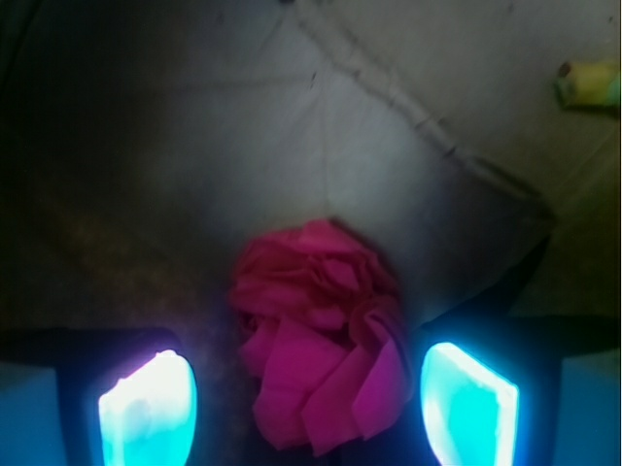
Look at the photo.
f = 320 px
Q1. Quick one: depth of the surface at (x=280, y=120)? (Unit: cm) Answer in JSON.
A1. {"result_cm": 9.7}

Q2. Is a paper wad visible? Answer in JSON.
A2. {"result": true}

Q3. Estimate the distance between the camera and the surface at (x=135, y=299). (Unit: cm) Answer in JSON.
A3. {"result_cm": 10.9}

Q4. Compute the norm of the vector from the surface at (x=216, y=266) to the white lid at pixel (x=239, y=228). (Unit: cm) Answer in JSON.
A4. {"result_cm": null}

